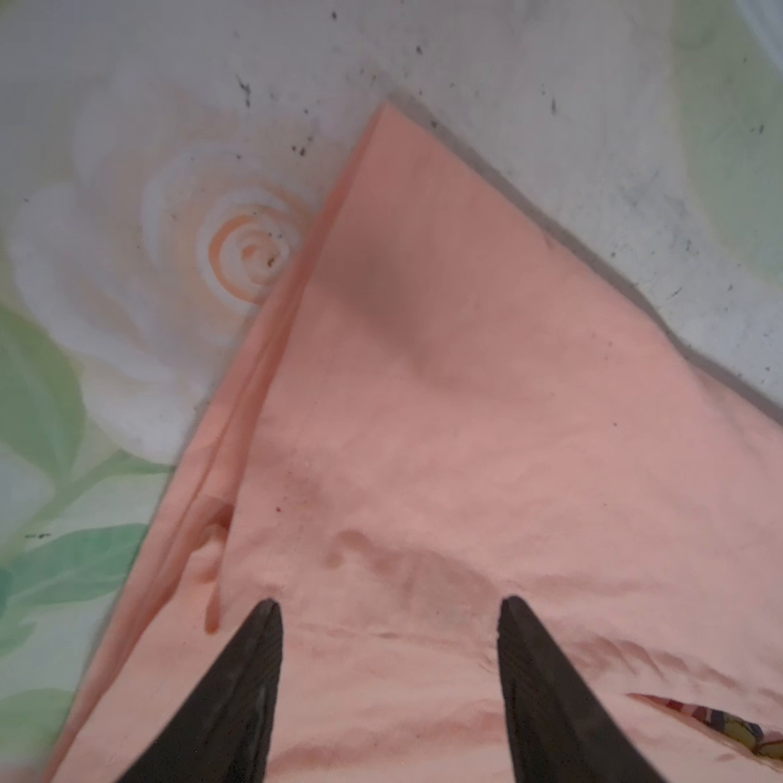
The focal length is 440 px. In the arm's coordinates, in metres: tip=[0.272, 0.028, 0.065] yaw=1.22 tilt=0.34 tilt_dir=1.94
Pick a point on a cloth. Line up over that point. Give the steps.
Cloth: pixel (462, 436)
Going straight down, the gripper lands at: (345, 499)
Offset right in the image ≈ 0.041 m
Offset up in the image ≈ 0.017 m
Image right, in the arm's axes = (cos(yaw), sin(yaw)) = (cos(1.22), sin(1.22)) = (0.344, 0.939)
Image up, in the arm's axes = (-sin(yaw), cos(yaw)) = (-0.939, 0.344)
Move = offset right * image right + offset up * image up = 0.041 * (0.344, 0.939) + 0.017 * (-0.939, 0.344) = (-0.002, 0.044) m
Target = tip + move = (0.272, 0.028) + (-0.002, 0.044) = (0.270, 0.072) m
Length of the move = sqrt((-0.002)^2 + 0.044^2) = 0.044 m
Lined up before the move (within 0.02 m)? 0.044 >= 0.02, so no
